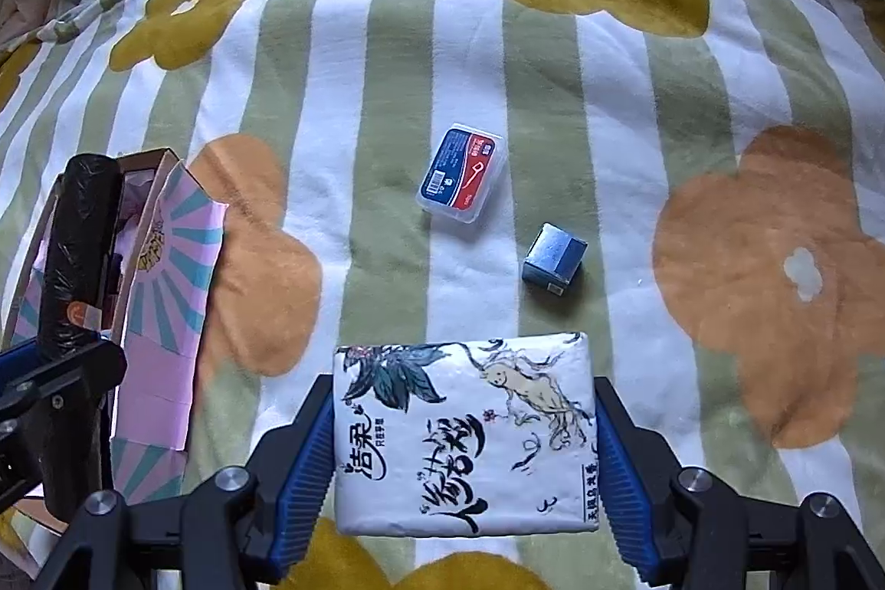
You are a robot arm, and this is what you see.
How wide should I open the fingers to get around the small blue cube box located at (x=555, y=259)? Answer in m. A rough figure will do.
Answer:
Around 0.04 m across.
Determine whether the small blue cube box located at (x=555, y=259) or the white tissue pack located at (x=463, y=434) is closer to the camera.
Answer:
It's the white tissue pack.
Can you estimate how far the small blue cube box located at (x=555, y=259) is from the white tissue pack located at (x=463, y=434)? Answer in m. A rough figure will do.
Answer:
That's roughly 0.26 m.
